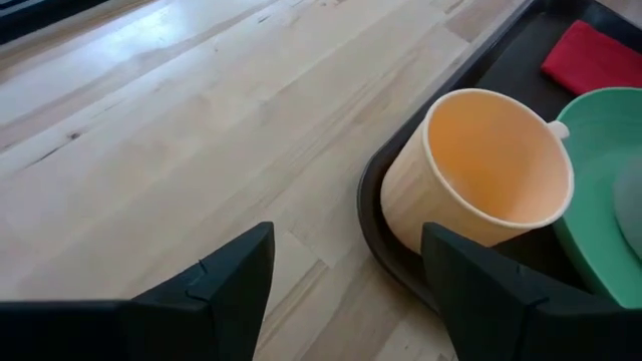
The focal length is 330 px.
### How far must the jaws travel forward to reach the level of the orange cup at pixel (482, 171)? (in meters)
0.125

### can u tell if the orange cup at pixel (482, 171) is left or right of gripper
right

